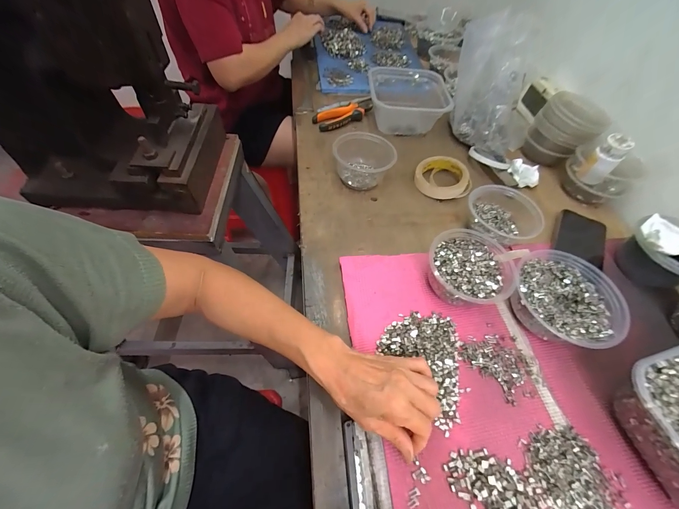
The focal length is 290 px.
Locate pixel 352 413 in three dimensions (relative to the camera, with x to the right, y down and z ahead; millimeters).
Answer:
(13, 162, 293)

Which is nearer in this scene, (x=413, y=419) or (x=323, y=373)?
(x=413, y=419)

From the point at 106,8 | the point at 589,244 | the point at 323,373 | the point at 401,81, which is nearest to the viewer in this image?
the point at 323,373

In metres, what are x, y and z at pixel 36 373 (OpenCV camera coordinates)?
(-0.202, 0.079, 0.192)

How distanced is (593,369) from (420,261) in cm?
25.9

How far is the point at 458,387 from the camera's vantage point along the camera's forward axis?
1.152 feet

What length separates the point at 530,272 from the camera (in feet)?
1.272

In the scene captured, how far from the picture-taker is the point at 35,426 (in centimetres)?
19.0

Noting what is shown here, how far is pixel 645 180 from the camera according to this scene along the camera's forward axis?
1.669ft

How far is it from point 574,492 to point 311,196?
1.692 ft

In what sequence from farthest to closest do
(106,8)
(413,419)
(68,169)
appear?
(68,169)
(106,8)
(413,419)

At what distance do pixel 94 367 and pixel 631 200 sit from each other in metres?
0.809

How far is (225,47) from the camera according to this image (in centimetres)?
66.9

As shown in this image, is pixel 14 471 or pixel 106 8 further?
pixel 106 8

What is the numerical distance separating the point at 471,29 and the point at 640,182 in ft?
1.435

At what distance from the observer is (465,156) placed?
64.5 centimetres

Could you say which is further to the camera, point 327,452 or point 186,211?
point 186,211

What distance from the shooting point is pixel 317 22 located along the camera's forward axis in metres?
0.755

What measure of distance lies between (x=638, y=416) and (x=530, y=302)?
0.494 ft

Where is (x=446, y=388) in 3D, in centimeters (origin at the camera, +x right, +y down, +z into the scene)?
(12.9, 16.2, 34.6)

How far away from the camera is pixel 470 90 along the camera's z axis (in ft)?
2.053

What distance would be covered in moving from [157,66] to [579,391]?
2.411 feet

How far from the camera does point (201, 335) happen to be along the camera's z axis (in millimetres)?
963
